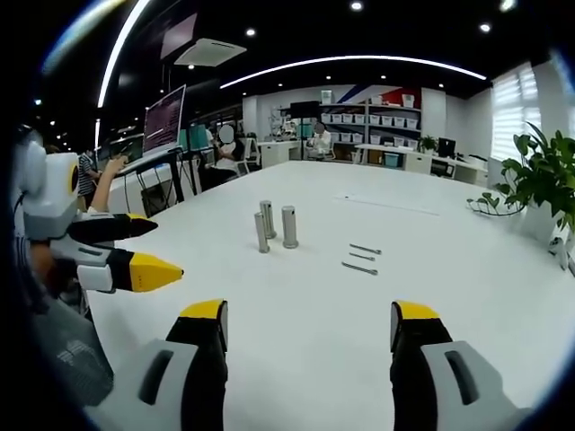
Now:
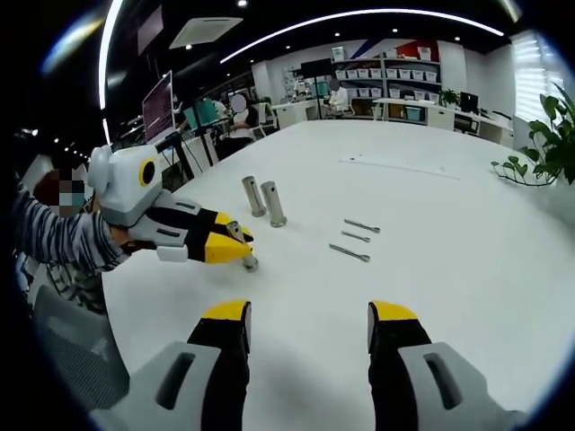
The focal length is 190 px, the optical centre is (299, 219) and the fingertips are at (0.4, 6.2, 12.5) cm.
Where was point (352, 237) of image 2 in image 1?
[359, 257]
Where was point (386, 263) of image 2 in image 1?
[391, 276]
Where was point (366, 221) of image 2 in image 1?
[368, 245]
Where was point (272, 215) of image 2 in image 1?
[286, 237]
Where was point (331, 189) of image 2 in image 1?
[333, 221]
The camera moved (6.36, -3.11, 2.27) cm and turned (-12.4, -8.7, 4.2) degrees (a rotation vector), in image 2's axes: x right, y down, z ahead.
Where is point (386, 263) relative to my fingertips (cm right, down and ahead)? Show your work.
Same point in image 1: (391, 276)
Lens distortion: too large to triangulate
Depth ≈ 19.0 cm
Right of the camera ≈ 9.6 cm
Down from the camera ≈ 4.9 cm
Offset = (right, down, depth) − fingertips = (9.6, 4.9, 19.0) − (0.4, 6.2, 12.5) = (9.2, -1.3, 6.5) cm
If I closed now, would that point be between the fingertips? no
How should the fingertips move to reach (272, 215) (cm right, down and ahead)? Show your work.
Same point in image 1: (286, 237)
Lens distortion: small
Corrected for the turn = (286, 237) rotated by (12.4, 8.7, -4.2) degrees = (315, 196)
Parallax in x = 315 − 272 = 43 px
Pixels from centre = 315 − 299 = 16 px
Depth = (focal length × move right − pixels from centre × move ahead) / parallax = (190 × 6.36 − 16 × 2.27) / 43 = (1208.4 − 36.32) / 43 = 1172.08 / 43 = 27.3 cm
Right of the camera = (x − centre x) × depth / focal length = (272 − 299) × 27.3 / 190 = -3.9 cm
Down from the camera = (y − centre y) × depth / focal length = (215 − 219) × 27.3 / 190 = -0.6 cm
Offset = (right, down, depth) − fingertips = (-3.9, -0.6, 27.3) − (0.4, 6.2, 12.5) = (-4.3, -6.8, 14.8) cm
If I closed now, would that point be between the fingertips? no
